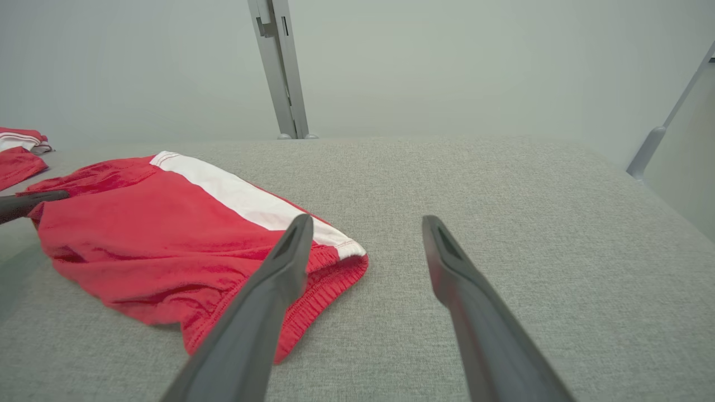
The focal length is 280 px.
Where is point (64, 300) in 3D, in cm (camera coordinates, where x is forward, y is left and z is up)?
(21.1, 23.7, -8.2)

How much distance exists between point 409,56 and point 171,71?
1.803 feet

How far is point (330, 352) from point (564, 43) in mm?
759

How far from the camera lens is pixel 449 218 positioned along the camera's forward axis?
264mm

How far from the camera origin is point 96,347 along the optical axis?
182mm

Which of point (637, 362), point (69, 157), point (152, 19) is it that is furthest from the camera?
point (152, 19)

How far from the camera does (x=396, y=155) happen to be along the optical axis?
1.198ft

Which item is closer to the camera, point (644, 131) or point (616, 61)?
point (616, 61)

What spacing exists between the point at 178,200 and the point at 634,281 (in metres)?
0.40

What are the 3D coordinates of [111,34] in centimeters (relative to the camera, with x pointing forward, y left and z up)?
(58.0, 54.2, 36.5)

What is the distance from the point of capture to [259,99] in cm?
67.1

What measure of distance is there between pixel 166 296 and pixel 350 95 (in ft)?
1.90

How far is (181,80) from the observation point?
0.64m

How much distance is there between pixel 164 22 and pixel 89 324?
2.089 ft

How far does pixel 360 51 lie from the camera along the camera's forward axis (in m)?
0.60

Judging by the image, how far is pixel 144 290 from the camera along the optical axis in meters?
0.19

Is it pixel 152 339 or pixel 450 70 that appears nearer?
pixel 152 339

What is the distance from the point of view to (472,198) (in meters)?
0.29

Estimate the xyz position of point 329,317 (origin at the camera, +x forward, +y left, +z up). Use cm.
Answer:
(19.4, 2.0, -8.3)

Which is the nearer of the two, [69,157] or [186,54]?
[69,157]

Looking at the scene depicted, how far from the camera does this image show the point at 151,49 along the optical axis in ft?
1.97

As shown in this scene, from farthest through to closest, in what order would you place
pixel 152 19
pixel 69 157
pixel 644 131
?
pixel 644 131 > pixel 152 19 > pixel 69 157

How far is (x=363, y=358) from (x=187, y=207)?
0.693 ft
